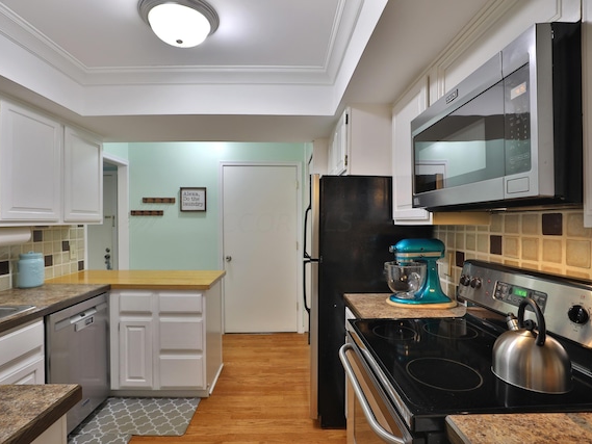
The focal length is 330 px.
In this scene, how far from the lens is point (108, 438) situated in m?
1.93

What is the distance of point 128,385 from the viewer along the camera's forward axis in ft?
7.59

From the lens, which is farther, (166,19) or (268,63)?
(268,63)

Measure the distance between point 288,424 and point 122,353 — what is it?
127 centimetres

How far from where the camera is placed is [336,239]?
1957 mm

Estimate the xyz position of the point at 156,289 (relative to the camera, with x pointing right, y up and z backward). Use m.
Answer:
(-0.99, -0.48, -2.30)

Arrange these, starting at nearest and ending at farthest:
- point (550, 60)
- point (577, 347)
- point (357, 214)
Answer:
point (550, 60) → point (577, 347) → point (357, 214)

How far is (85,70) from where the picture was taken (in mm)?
2028

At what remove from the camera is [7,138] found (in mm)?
1731

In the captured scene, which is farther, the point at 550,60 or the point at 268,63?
the point at 268,63

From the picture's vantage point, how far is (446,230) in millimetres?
1864

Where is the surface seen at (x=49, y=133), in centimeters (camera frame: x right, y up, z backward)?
(-157, 56, -204)

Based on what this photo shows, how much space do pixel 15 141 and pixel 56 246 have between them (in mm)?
1067

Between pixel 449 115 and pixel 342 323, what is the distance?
1.31 meters

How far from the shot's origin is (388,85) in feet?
5.63

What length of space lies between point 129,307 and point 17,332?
0.78m

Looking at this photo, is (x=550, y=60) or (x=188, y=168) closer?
(x=550, y=60)

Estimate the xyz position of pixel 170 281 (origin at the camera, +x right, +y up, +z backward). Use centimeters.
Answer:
(-93, -44, -239)

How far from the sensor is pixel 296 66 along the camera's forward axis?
2054 mm

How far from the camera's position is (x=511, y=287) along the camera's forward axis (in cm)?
118

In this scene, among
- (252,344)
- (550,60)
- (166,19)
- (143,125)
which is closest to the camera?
(550,60)

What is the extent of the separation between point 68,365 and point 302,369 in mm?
1758

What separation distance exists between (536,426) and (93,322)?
234 cm
